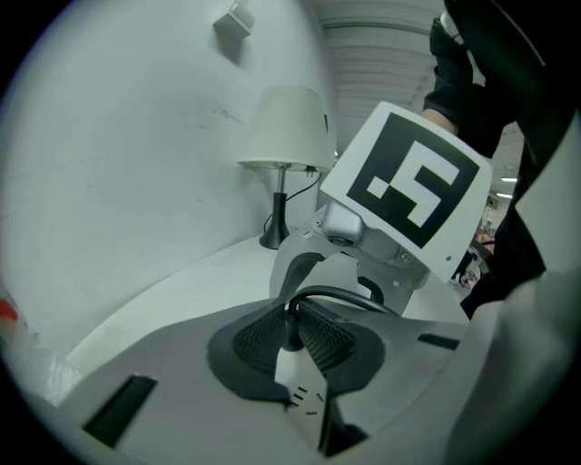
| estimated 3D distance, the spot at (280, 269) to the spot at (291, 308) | 2.1 inches |
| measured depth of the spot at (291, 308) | 3.3 inches |
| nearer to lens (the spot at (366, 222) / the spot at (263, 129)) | The spot at (366, 222) |
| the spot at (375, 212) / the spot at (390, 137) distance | 1.7 inches |
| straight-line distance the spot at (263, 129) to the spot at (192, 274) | 11.5 inches |
